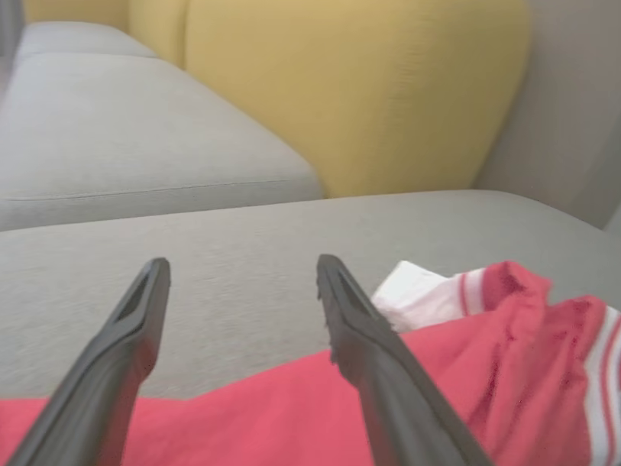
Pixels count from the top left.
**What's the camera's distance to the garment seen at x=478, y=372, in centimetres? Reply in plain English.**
Looking through the camera, the garment seen at x=478, y=372 is about 19.6 cm away.

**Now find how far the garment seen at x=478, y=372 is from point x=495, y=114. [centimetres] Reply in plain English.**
The garment seen at x=478, y=372 lies at a distance from point x=495, y=114 of about 65.7 cm.

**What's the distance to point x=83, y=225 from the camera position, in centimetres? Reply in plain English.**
In this image, the depth of point x=83, y=225 is roughly 34.3 cm.

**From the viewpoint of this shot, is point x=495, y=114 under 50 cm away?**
No.

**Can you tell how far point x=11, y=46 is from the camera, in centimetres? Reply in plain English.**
Relative to the camera, point x=11, y=46 sits at a depth of 259.3 cm.

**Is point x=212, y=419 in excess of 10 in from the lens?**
No.

